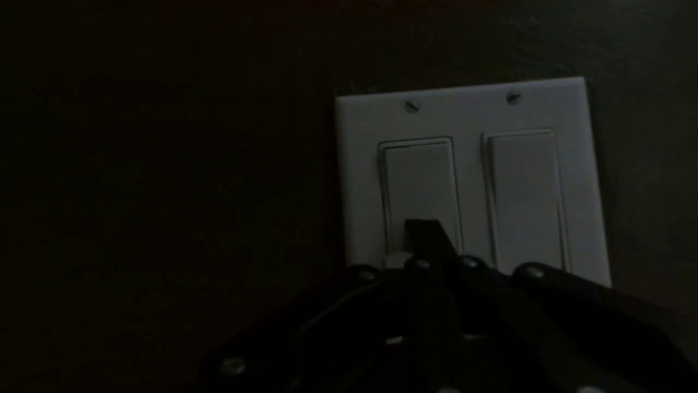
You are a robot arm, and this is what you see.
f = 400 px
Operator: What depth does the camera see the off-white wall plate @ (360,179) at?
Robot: about 17.0 cm
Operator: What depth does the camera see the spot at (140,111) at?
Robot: about 17.3 cm
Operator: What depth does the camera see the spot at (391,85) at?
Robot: about 17.7 cm
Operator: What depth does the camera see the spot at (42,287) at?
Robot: about 16.8 cm
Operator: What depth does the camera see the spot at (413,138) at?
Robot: about 17.2 cm
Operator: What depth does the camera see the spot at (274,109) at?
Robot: about 17.5 cm
